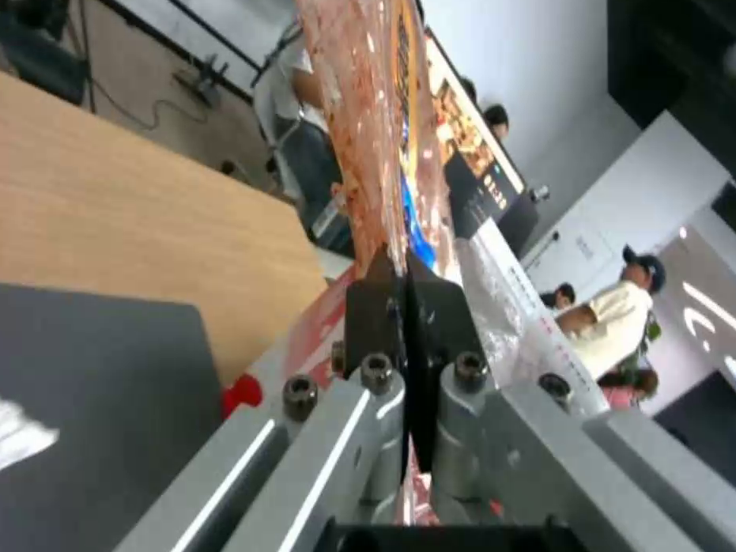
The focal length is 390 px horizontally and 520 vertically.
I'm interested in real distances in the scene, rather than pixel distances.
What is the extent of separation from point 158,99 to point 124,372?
2.305 meters

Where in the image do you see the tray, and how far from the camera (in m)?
[379, 122], 0.136 m

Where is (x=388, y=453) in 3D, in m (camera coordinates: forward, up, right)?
(0.098, -0.034, 0.005)

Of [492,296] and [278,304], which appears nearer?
[492,296]

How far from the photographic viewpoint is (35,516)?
0.926 feet

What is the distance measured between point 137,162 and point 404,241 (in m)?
0.583

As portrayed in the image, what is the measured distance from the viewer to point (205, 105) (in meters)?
2.681

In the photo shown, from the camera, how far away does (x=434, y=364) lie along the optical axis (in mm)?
102

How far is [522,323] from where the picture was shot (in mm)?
506

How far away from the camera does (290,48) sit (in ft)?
6.427

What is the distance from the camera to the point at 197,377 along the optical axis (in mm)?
453

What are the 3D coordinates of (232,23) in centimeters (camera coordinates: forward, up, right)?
(290.4, 144.7, -103.3)

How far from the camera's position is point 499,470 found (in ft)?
0.286

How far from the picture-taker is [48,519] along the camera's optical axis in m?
0.287

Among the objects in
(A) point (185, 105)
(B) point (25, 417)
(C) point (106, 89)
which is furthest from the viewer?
(A) point (185, 105)

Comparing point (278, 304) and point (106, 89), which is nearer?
point (278, 304)

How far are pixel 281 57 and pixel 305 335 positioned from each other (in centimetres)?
187.5

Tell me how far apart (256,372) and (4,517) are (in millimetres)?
219
